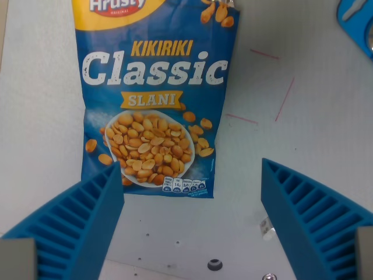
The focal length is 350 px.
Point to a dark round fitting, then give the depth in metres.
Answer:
(216, 265), 0.459 metres

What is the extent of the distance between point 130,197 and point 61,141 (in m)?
0.099

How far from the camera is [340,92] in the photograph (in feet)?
1.162

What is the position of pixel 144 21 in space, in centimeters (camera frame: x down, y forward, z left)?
(-10.3, 29.6, 3.7)

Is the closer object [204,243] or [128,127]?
[128,127]

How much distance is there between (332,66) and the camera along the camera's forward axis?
342 mm

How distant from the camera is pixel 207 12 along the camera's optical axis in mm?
294

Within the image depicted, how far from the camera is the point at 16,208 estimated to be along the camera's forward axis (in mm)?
418

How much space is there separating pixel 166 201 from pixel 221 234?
83 mm

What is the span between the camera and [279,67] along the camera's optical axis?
343 mm

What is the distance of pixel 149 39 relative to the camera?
30.1 centimetres

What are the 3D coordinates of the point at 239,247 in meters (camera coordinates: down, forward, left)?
(0.132, 0.447, -0.065)

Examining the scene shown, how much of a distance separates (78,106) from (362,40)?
0.920ft

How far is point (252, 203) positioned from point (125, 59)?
222 mm

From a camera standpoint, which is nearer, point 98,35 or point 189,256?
point 98,35

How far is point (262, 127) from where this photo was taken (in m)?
0.371

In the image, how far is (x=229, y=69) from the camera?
0.343m

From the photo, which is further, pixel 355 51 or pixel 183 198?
pixel 183 198
